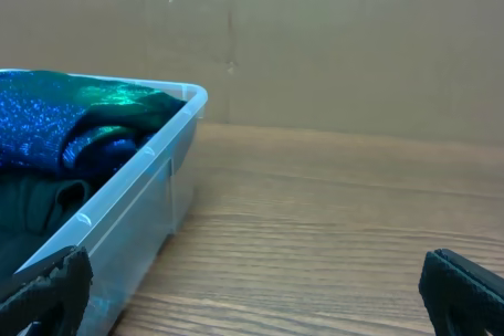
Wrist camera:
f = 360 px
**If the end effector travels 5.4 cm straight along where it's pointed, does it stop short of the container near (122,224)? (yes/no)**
Yes.

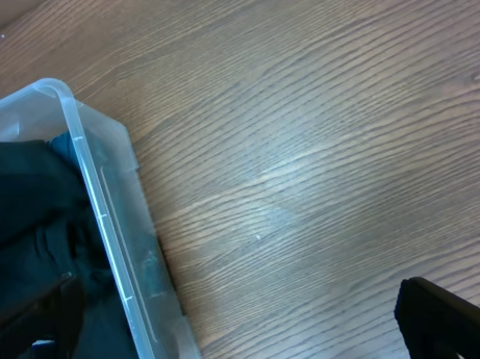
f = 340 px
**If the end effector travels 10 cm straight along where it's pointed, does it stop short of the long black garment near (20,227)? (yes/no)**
Yes.

